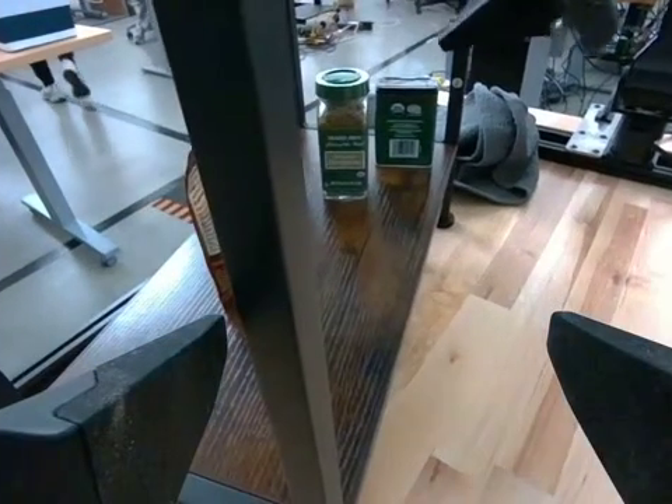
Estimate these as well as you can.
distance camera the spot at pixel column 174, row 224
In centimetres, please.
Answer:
202 centimeters
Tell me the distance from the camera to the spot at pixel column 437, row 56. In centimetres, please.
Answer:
344 centimeters
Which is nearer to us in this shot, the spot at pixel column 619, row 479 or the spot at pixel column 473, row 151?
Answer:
The spot at pixel column 619, row 479
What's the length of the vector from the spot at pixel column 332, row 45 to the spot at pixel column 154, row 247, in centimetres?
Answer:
263 centimeters
